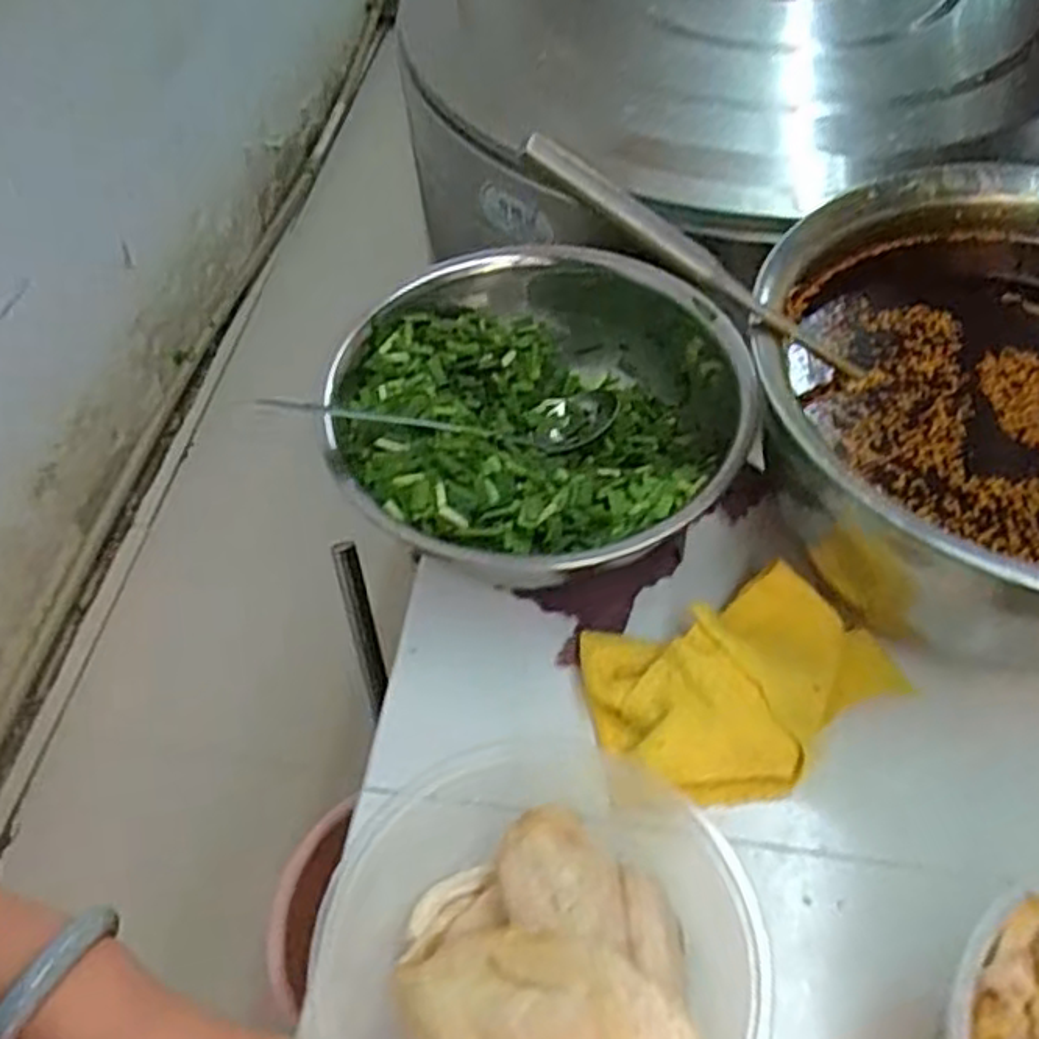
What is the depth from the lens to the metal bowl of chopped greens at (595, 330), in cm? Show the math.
Edge pixels: (323, 423), (761, 423)
Actual size across the view: about 27.4 cm
Size in the image = 761 - 323 = 438 px
Focal length: about 930 px
Depth = focal length * actual size / size in the image = 930 * 27.4 / 438 = 58.2 cm
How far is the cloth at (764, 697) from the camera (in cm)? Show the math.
Edge pixels: (599, 745), (877, 641)
Actual size across the view: about 16.0 cm
Size in the image = sqrt((877 - 599)^2 + (745 - 641)^2) = 297 px
Depth = focal length * actual size / size in the image = 930 * 16.0 / 297 = 50.1 cm
